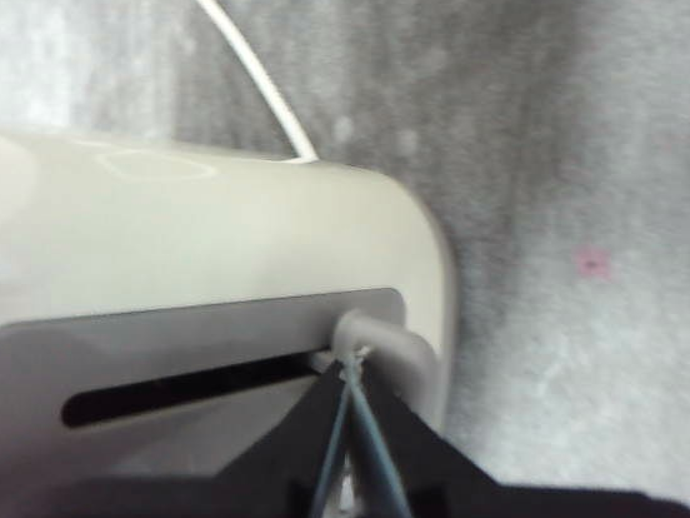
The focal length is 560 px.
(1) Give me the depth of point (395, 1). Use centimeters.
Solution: roughly 21.8 cm
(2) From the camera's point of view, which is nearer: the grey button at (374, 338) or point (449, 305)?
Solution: the grey button at (374, 338)
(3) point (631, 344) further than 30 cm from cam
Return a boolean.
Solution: false
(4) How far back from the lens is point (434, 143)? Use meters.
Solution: roughly 0.208 m
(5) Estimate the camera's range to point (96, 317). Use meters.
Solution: roughly 0.104 m
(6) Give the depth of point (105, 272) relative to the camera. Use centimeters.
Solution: roughly 10.7 cm
